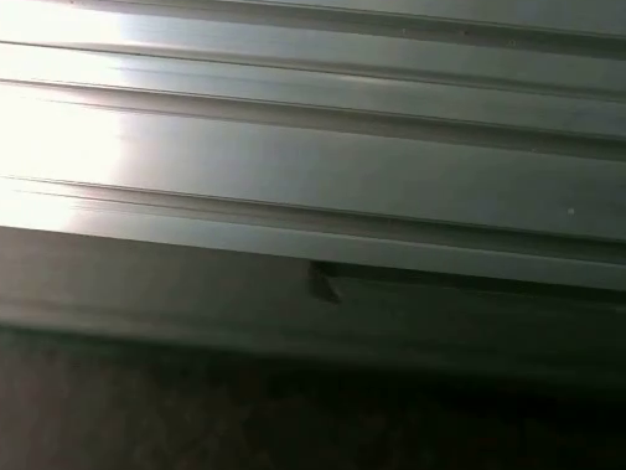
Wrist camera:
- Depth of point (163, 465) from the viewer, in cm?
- approx. 16.6 cm
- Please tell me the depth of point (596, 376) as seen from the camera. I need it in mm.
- approx. 167 mm
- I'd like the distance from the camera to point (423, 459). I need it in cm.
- approx. 16.5 cm
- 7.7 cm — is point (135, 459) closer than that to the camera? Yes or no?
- no
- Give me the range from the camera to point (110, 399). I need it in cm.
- approx. 16.7 cm
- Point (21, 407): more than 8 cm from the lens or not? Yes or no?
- yes
